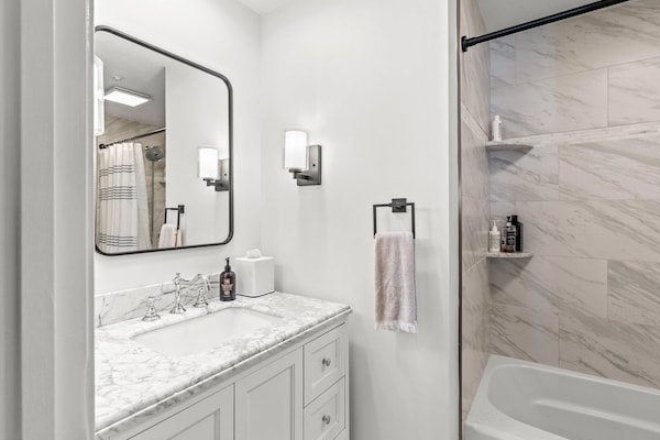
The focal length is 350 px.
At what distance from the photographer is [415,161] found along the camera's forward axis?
1.43 m

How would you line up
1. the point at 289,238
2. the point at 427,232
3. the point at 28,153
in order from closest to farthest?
the point at 28,153
the point at 427,232
the point at 289,238

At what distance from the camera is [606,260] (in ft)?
6.30

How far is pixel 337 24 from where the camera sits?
5.34 ft

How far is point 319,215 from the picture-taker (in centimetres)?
170

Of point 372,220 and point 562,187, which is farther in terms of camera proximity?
point 562,187

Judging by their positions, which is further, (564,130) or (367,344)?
(564,130)

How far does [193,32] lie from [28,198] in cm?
161

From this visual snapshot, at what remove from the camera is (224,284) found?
5.27 feet

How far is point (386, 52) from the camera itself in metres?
1.48

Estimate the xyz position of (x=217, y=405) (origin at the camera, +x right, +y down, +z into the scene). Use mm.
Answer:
(-302, 497, 943)

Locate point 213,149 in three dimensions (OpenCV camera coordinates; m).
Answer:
(-0.56, -0.34, 1.67)

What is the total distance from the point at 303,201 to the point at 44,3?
1485mm

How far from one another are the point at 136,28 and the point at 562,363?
2741mm

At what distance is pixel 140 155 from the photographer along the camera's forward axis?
139cm

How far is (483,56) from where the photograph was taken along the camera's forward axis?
79.5 inches

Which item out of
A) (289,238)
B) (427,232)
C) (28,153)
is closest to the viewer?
(28,153)

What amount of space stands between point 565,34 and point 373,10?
4.25 ft

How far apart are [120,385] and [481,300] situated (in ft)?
5.66

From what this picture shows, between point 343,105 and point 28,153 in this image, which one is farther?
point 343,105

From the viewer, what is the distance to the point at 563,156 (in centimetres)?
202

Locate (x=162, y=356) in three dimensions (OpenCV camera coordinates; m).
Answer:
(-0.48, 0.39, 1.00)

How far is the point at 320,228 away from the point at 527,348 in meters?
1.52
